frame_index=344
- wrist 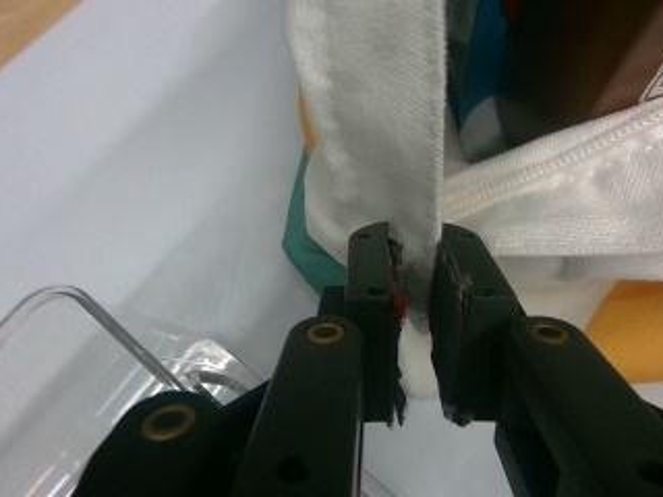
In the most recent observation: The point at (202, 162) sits 0.20 meters from the camera.
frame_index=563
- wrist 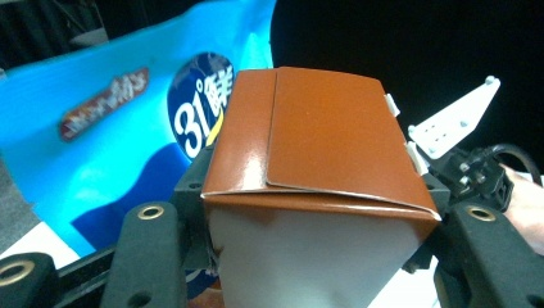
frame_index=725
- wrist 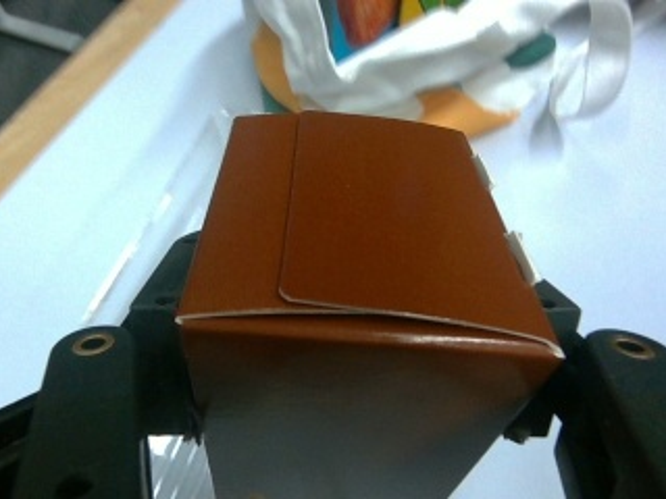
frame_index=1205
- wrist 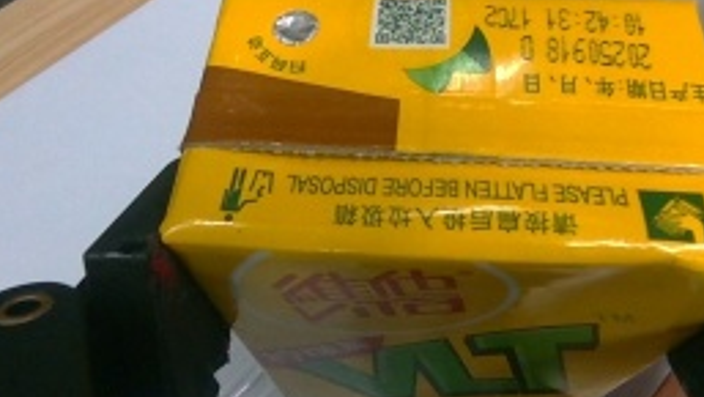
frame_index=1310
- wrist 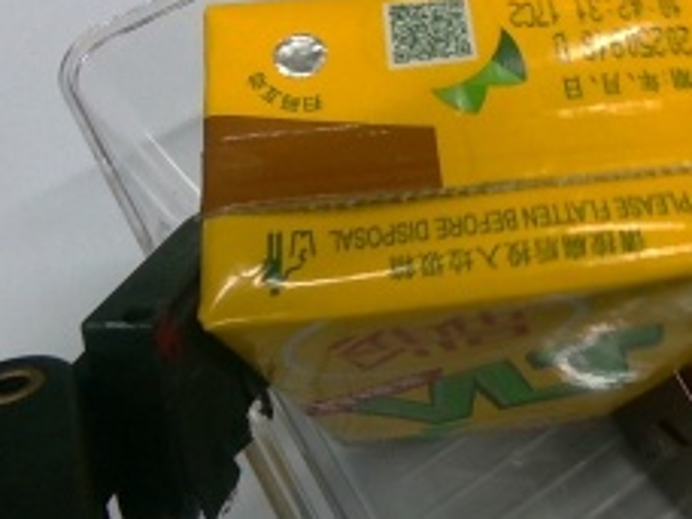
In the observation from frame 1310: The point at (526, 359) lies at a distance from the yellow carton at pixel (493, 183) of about 0.04 meters.
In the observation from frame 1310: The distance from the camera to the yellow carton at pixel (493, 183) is 0.06 meters.
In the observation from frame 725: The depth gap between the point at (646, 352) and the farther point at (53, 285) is 0.22 meters.
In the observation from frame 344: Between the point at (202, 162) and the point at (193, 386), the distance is 0.09 meters.
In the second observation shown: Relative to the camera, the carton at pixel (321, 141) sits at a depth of 0.08 meters.
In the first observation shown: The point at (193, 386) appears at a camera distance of 0.17 meters.
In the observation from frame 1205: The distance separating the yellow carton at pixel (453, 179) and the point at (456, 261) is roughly 0.01 meters.
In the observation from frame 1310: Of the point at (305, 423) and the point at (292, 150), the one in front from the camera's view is the point at (292, 150).
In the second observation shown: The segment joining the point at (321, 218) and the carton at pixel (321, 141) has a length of 0.02 meters.
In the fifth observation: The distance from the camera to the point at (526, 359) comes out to 0.09 meters.
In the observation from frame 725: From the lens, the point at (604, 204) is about 0.33 meters away.
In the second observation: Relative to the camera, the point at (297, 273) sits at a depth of 0.09 meters.
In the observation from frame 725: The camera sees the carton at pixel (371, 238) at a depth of 0.08 meters.
